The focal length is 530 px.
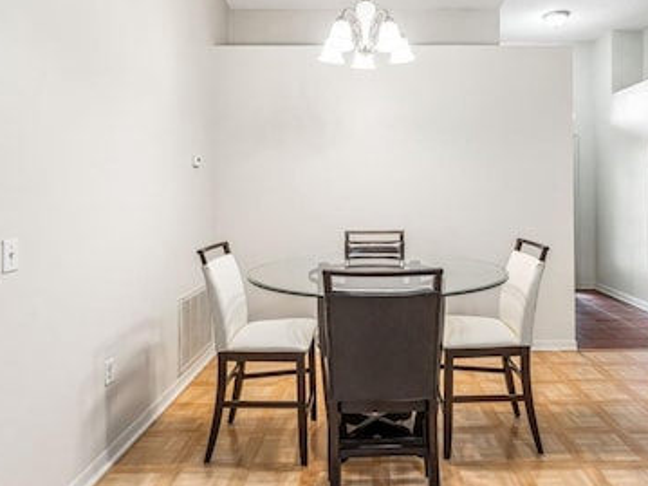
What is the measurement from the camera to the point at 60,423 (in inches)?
87.1

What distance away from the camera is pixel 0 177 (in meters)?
1.79

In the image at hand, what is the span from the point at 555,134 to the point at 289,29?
99.0 inches

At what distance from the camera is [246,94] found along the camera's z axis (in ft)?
14.0

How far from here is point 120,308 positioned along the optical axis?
2.67 metres

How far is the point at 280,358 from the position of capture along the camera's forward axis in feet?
8.51

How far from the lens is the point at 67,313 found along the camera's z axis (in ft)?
7.25

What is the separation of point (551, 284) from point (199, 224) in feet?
8.93

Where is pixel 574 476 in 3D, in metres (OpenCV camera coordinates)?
(1.10, 1.00, 2.32)

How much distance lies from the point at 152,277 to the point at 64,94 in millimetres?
1208

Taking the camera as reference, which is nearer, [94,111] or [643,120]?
[94,111]

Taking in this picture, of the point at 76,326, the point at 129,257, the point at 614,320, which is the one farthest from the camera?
the point at 614,320

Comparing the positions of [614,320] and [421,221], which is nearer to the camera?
[421,221]

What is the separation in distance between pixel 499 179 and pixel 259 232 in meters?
1.96

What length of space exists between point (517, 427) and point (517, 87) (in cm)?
255

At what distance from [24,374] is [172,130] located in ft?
5.76

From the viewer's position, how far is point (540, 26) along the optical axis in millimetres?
5570

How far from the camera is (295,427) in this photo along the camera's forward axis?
2998 millimetres

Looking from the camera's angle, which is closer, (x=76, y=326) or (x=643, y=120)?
(x=76, y=326)

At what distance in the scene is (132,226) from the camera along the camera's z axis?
2790 mm

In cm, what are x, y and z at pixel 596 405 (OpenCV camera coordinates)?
(159, 94, 306)

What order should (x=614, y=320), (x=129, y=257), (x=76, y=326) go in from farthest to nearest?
(x=614, y=320)
(x=129, y=257)
(x=76, y=326)

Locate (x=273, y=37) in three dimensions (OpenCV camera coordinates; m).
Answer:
(-0.45, -1.88, 4.76)
